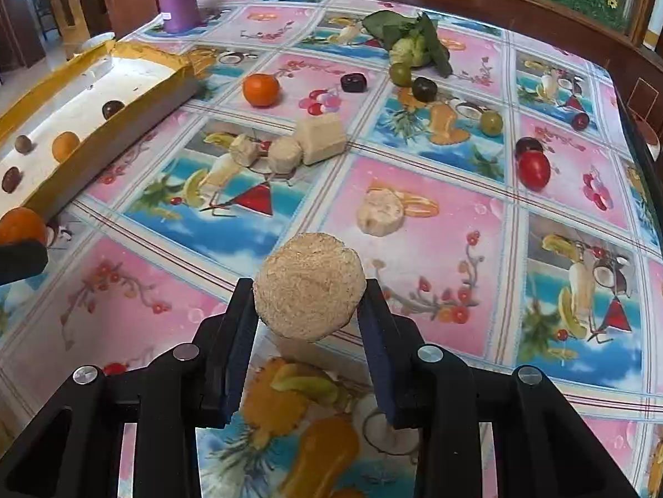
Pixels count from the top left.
(1) Quick check: width of the round tan cake?
Solution: I'd put it at 0.03 meters.
(2) Which sits in front relative to the camera, the round tan cake or the red tomato?
Solution: Should be the round tan cake.
(3) How far is the red tomato at pixel (535, 170) away from the round tan cake at pixel (310, 286)?
Solution: I'd say 0.23 meters.
